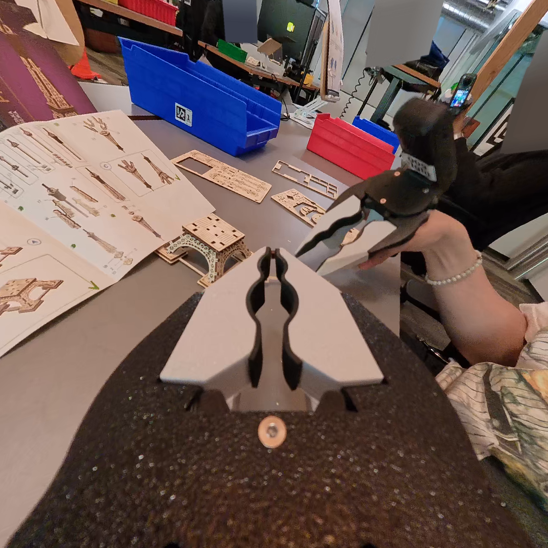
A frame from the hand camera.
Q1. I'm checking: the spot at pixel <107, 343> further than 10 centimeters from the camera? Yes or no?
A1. yes

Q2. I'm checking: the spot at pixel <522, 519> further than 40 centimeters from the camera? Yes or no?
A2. no

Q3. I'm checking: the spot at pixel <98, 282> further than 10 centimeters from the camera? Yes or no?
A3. yes

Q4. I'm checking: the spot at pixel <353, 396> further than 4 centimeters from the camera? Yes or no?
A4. yes

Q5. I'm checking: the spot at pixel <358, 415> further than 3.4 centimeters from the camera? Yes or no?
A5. yes

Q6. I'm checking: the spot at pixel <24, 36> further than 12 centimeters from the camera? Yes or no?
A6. yes

